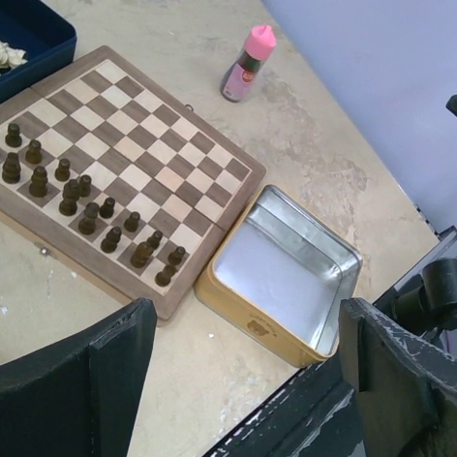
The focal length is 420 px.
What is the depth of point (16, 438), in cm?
6.7
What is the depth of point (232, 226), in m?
0.54
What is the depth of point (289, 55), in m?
0.86
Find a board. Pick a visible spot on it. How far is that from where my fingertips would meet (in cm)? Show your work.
Where the fingertips would meet: pixel (252, 307), depth ≈ 14.8 cm
Board: pixel (104, 118), depth ≈ 51.9 cm
Ahead = object depth − fingertip depth = 51.9 − 14.8 = 37.1 cm
Right of the fingertips ≈ -20.6 cm
Down from the fingertips ≈ -17.2 cm
Straight-line distance = √(ahead² + right² + down²) = √(37.1² + (-20.6)² + (-17.2)²) = 45.8 cm
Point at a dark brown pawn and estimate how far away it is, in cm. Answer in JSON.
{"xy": [13, 162], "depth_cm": 40.7}
